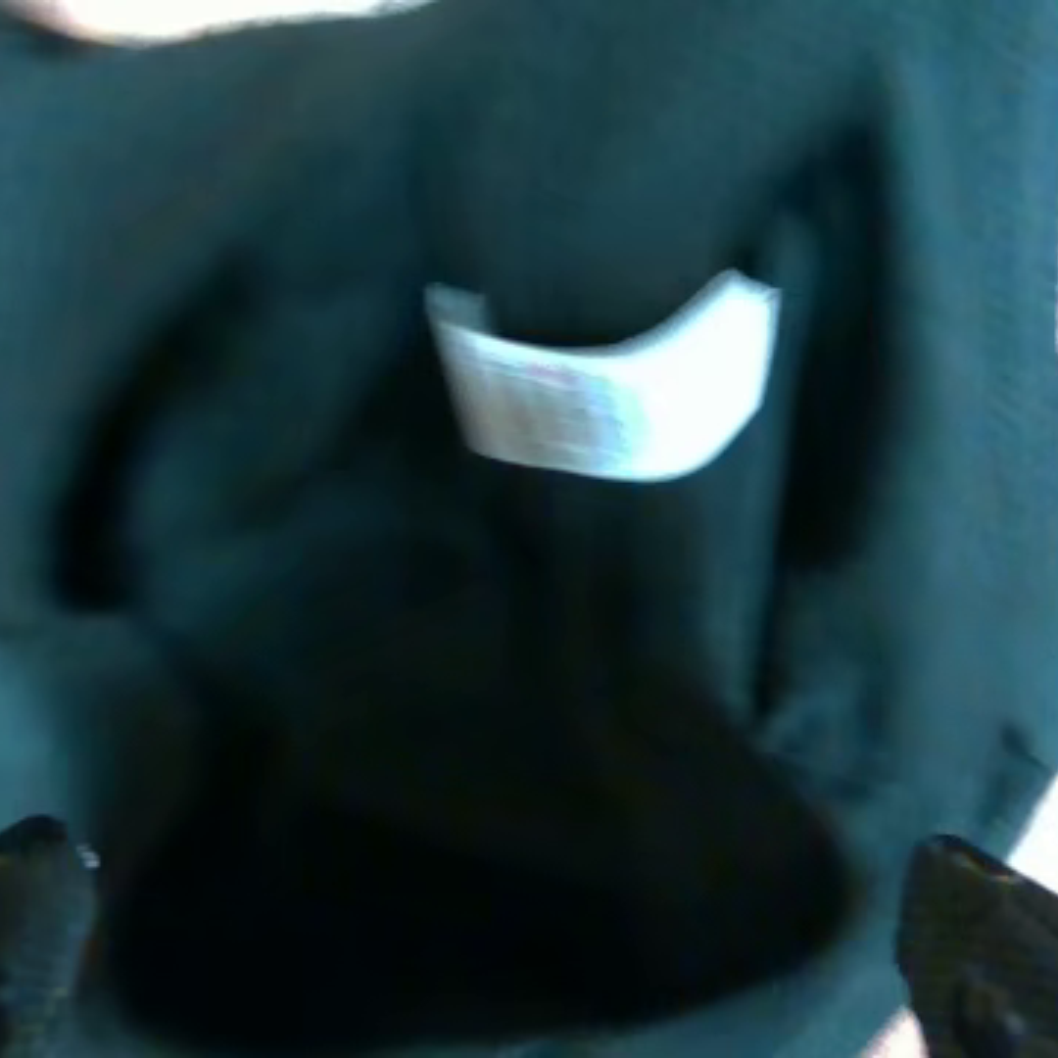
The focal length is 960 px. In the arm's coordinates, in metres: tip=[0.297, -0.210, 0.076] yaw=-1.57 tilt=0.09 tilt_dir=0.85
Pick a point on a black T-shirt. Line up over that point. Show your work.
Black T-shirt: pixel (501, 736)
Going straight down, the gripper lands at: (521, 552)
Error right in the picture ≈ -0.003 m
Error up in the picture ≈ -0.039 m
Picture right, in the arm's axes = (cos(yaw), sin(yaw)) = (cos(-1.57), sin(-1.57)) = (0.001, -1.000)
Picture up, in the arm's axes = (-sin(yaw), cos(yaw)) = (1.000, 0.001)
Move = error right · picture right + error up · picture up = -0.003 · (0.001, -1.000) + (-0.039) · (1.000, 0.001) = (-0.039, 0.003) m
Goal = tip + move = (0.297, -0.210) + (-0.039, 0.003) = (0.258, -0.207) m
Distance to move = √((-0.039)² + 0.003²) = 0.039 m
Lined up before the move (within 0.02 m)? 0.039 ≥ 0.02, so no
